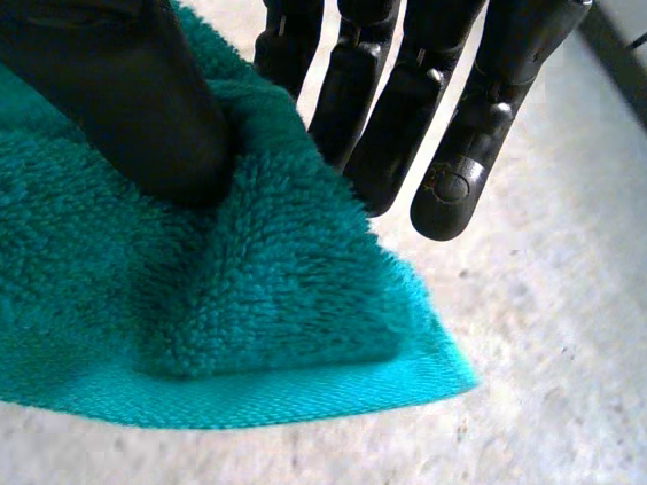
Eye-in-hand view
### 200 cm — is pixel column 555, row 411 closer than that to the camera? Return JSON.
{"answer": true}

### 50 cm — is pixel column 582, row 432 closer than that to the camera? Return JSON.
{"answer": false}

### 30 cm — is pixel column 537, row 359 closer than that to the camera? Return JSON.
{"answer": false}

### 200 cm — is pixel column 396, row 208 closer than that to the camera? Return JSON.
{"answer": true}

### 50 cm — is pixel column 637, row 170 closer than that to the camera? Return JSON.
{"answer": false}

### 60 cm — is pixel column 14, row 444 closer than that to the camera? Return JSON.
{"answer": true}

